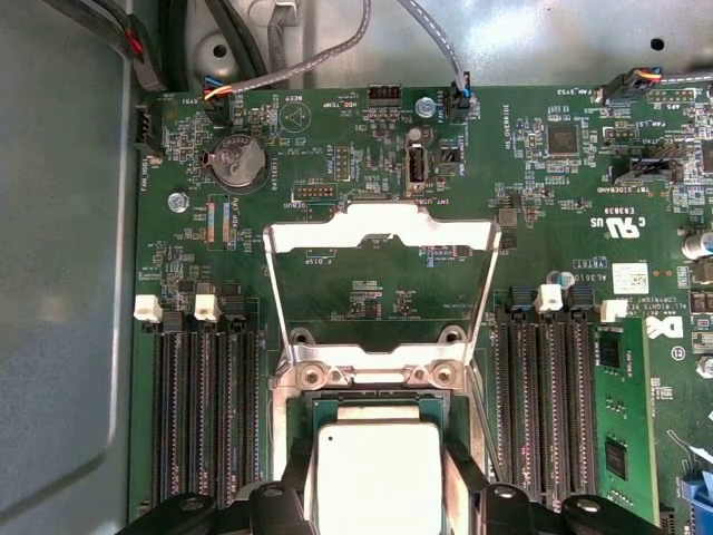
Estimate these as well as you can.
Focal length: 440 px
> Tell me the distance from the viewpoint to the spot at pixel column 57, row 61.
Around 12.8 centimeters
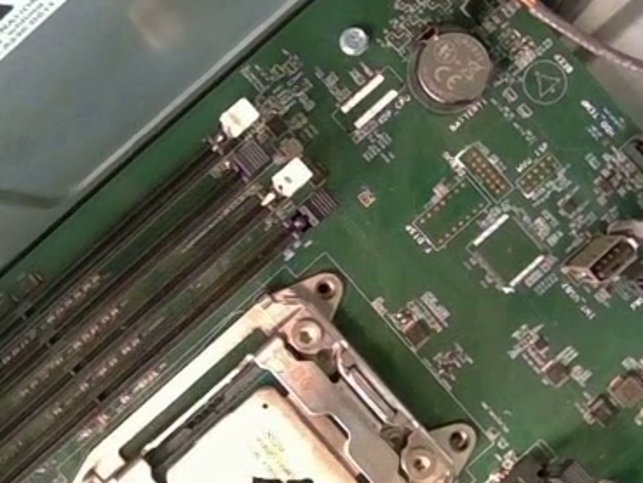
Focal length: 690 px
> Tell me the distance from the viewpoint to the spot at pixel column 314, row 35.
Around 19.4 centimeters
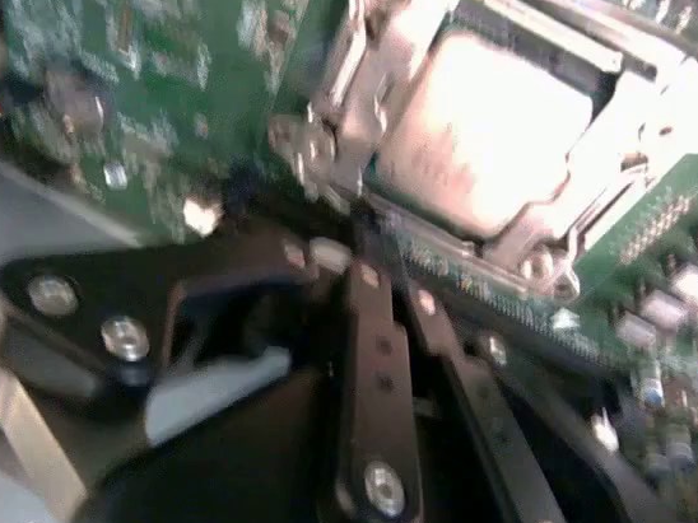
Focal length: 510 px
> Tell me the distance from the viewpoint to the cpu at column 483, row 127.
Around 12.4 centimeters
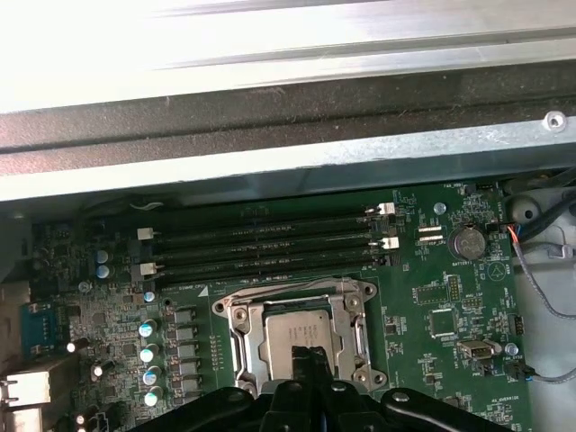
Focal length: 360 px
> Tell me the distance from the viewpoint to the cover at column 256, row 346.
Around 21.4 centimeters
